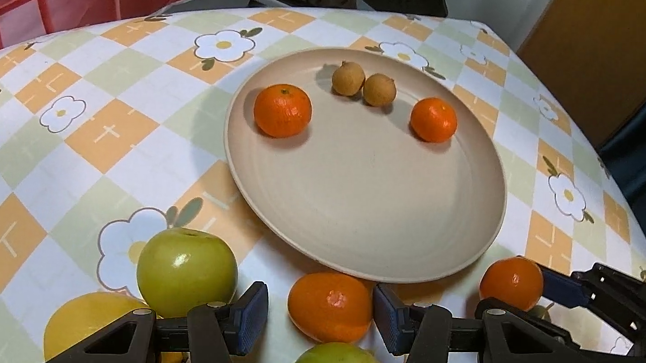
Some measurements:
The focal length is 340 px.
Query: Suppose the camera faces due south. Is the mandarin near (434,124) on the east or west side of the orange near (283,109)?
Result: west
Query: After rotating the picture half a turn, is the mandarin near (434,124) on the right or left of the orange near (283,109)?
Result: left
